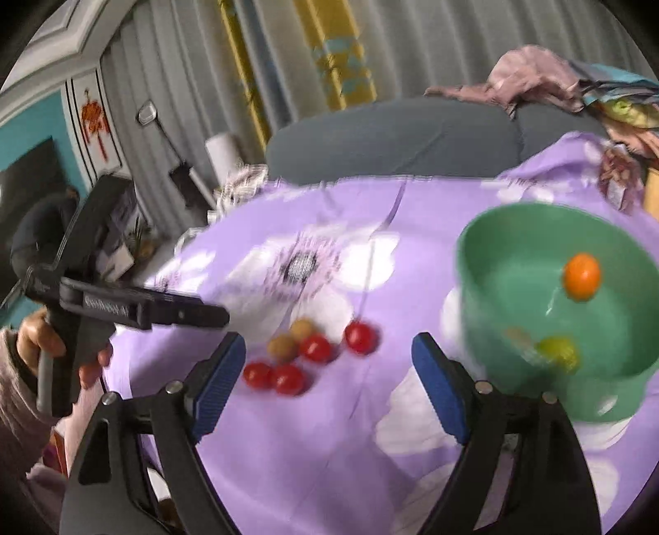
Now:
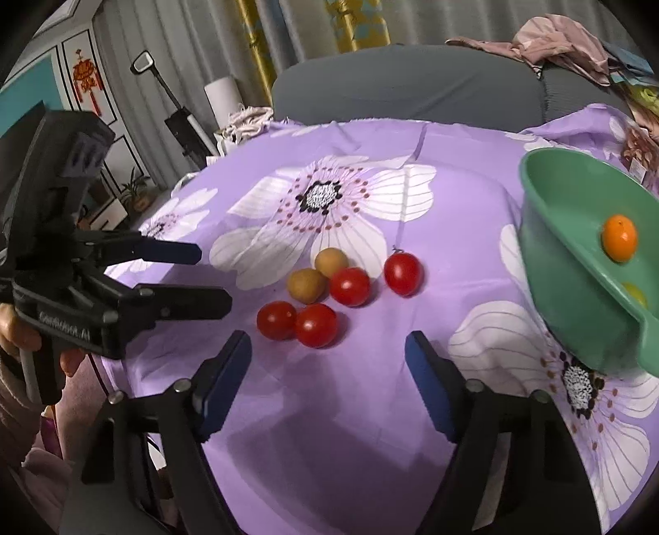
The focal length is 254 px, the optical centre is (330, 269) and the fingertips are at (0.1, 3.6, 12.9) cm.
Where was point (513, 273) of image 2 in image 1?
[449, 334]
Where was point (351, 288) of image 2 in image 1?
[317, 351]
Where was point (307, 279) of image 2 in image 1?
[282, 344]
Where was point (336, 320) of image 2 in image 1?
[303, 375]
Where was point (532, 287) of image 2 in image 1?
[470, 343]
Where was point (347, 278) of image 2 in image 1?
[313, 344]
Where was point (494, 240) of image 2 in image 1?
[439, 304]
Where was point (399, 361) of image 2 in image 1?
[351, 408]
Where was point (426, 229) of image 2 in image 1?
[384, 297]
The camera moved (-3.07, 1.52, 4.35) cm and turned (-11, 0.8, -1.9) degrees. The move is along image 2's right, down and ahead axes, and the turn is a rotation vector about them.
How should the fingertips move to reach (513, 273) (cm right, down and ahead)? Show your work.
In image 1: (449, 334)
Lens distortion: too large to triangulate
Estimated depth ~ 12.4 cm
Right of the camera ~ 11.1 cm
Down from the camera ~ 0.3 cm
From the fingertips = (right, down, depth) - fingertips = (11.1, 0.3, 12.4) - (0.1, 3.6, 12.9) = (11.0, -3.3, -0.5) cm
Would closing now pinch that exact spot? no
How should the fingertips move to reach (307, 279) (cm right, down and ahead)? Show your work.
In image 1: (282, 344)
Lens distortion: too large to triangulate
Estimated depth ~ 18.1 cm
Right of the camera = (x - centre x) * depth / focal length = (307 - 330) * 18.1 / 254 = -1.6 cm
Down from the camera = (y - centre y) * depth / focal length = (279 - 269) * 18.1 / 254 = 0.7 cm
From the fingertips = (right, down, depth) - fingertips = (-1.6, 0.7, 18.1) - (0.1, 3.6, 12.9) = (-1.7, -2.9, 5.2) cm
Would closing now pinch that exact spot? no
